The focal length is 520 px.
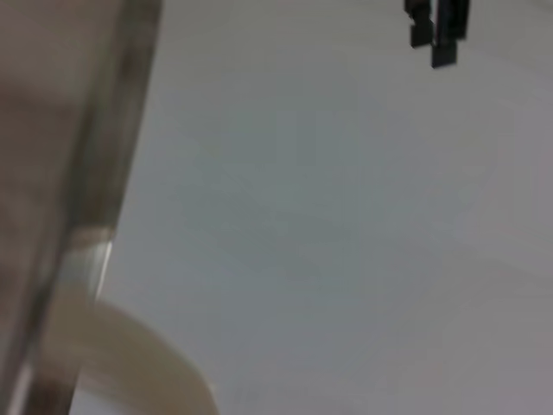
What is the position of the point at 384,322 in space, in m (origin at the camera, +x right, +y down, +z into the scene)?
(0.087, 0.098, 0.452)

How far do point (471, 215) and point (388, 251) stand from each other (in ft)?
0.28

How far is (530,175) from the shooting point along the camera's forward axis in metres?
0.49

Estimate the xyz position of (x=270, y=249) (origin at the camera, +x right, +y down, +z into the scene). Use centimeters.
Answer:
(-1.1, 3.6, 46.4)

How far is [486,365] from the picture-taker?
0.44 metres

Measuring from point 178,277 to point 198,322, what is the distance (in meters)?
0.04

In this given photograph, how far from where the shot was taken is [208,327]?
445mm

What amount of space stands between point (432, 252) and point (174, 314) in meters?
0.23

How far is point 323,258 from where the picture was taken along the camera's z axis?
464mm

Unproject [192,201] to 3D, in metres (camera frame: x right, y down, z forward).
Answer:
(-0.081, -0.007, 0.468)

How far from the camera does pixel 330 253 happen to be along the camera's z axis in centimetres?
46.5

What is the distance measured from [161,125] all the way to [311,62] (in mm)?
155

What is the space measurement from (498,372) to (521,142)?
0.696ft

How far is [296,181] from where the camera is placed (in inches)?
18.86

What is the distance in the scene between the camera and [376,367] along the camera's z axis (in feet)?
1.45

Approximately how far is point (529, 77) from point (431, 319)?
256 millimetres

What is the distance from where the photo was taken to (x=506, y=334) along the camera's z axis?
452 millimetres

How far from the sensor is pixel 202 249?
461mm
